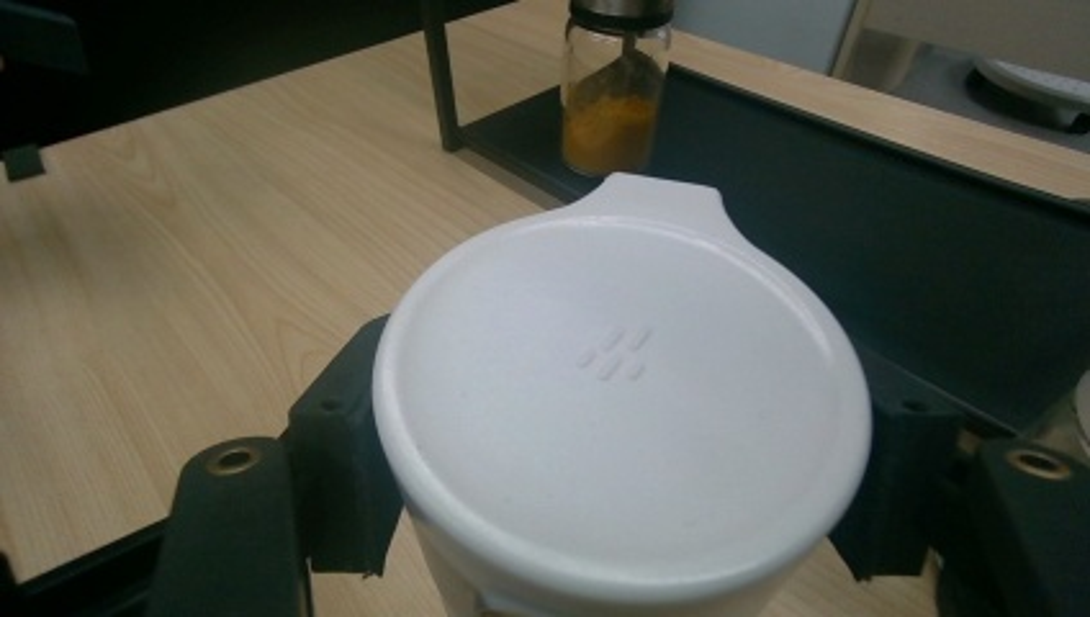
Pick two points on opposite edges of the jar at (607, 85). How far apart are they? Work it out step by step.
Actual size ≈ 5.5 cm
Endpoints: (561, 81), (658, 90)
Size in pixels = √((658 - 561)² + (90 - 81)²) = 97 px
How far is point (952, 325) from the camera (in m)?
0.265
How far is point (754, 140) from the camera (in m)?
0.387
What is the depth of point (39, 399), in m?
0.248
